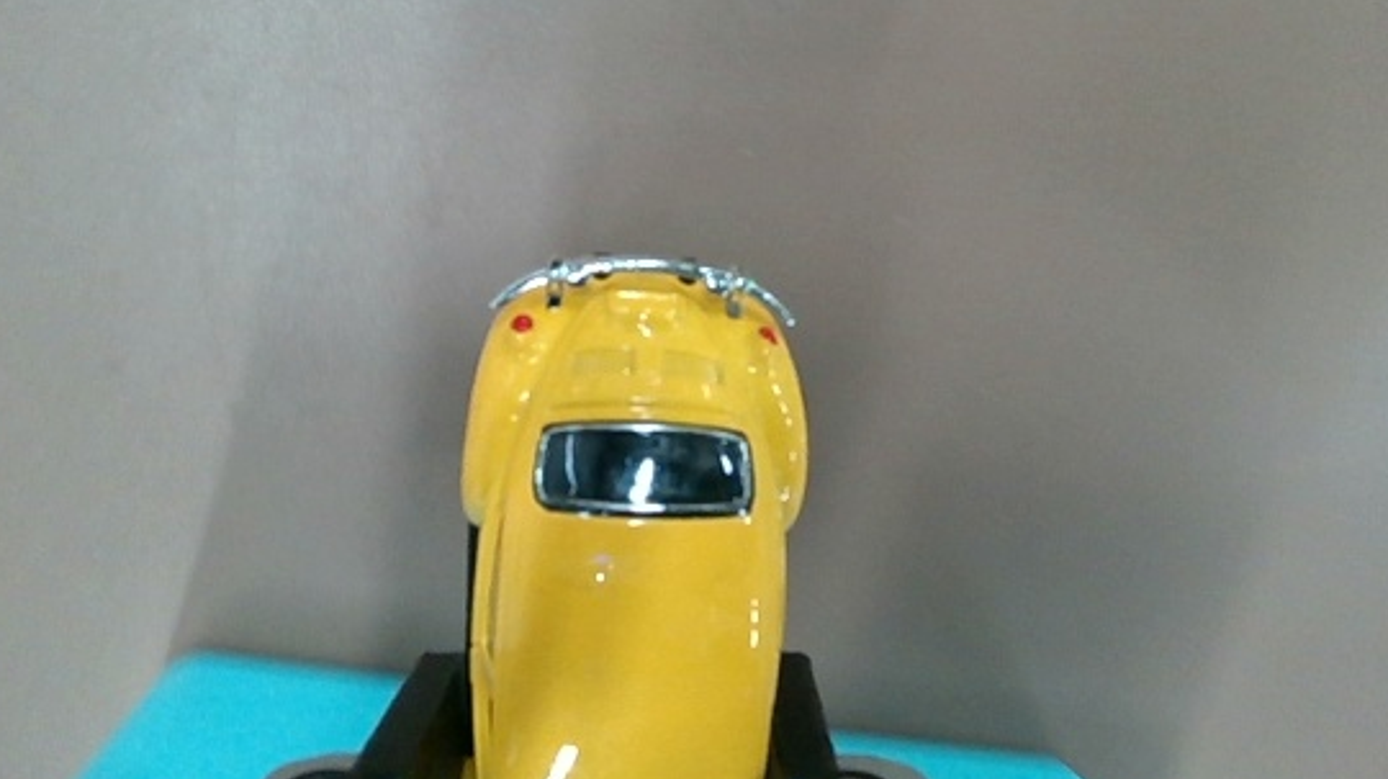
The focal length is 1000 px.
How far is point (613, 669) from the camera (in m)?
0.131
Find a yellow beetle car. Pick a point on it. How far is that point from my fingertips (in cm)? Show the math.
Where the fingertips would meet: pixel (611, 706), depth ≈ 16.4 cm
Yellow beetle car: pixel (633, 474), depth ≈ 13.3 cm
Ahead = object depth - fingertip depth = 13.3 - 16.4 = -3.1 cm
Right of the fingertips ≈ 0.5 cm
Down from the fingertips ≈ -4.3 cm
Straight-line distance = sqrt(ahead^2 + right^2 + down^2) = sqrt((-3.1)^2 + 0.5^2 + (-4.3)^2) = 5.3 cm
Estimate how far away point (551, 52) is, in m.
0.265
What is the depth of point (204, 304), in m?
0.263
